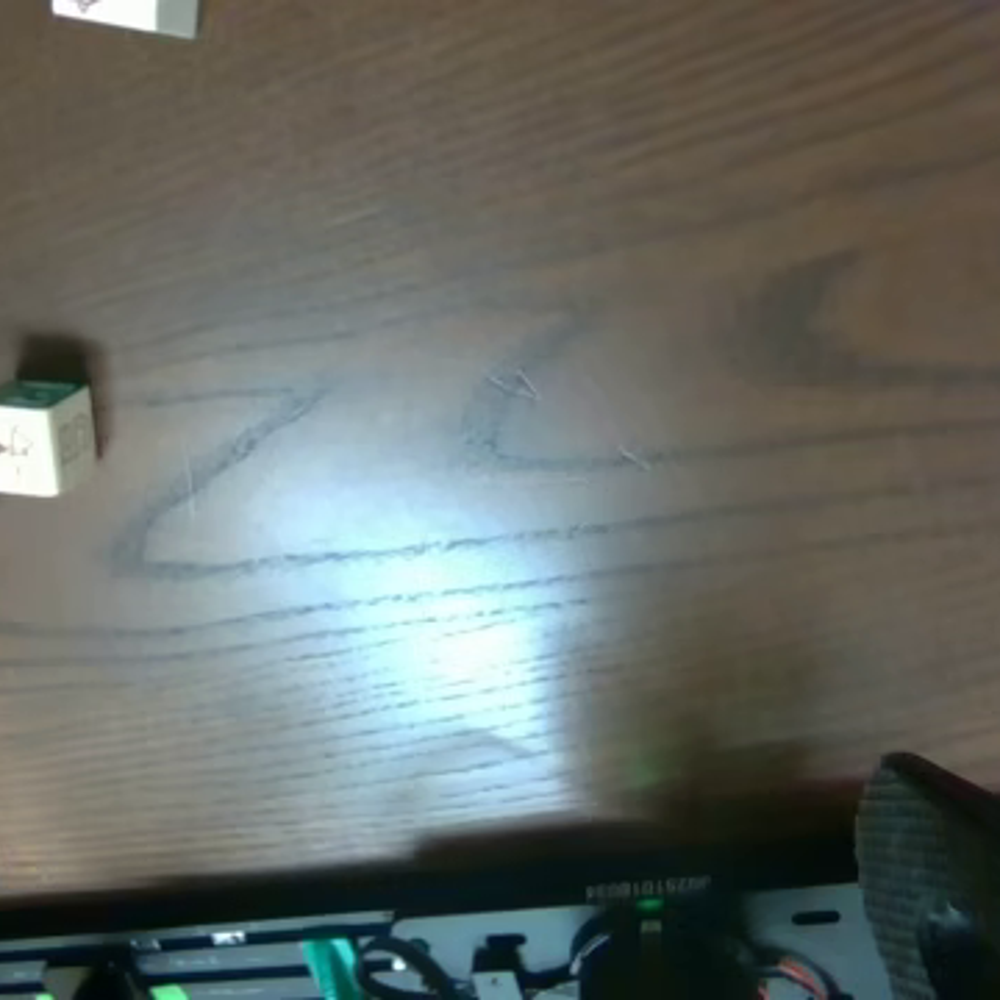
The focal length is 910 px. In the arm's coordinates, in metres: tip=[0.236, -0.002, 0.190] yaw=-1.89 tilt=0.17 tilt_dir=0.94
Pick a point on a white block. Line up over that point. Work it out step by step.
White block: at (29, 418)
Where the gripper would land: (512, 369)
Gap right in the image ≈ -0.151 m
Gap up in the image ≈ -0.016 m
Image right, in the arm's axes = (cos(yaw), sin(yaw)) = (cos(-1.89), sin(-1.89)) = (-0.314, -0.949)
Image up, in the arm's axes = (-sin(yaw), cos(yaw)) = (0.949, -0.314)
Move = gap right · image right + gap up · image up = -0.151 · (-0.314, -0.949) + (-0.016) · (0.949, -0.314) = (0.032, 0.148) m
Target = tip + move = (0.236, -0.002) + (0.032, 0.148) = (0.268, 0.146) m
Distance to move = √(0.032² + 0.148²) = 0.151 m
Lined up before moving (within 0.02 m)? 0.151 ≥ 0.02, so no
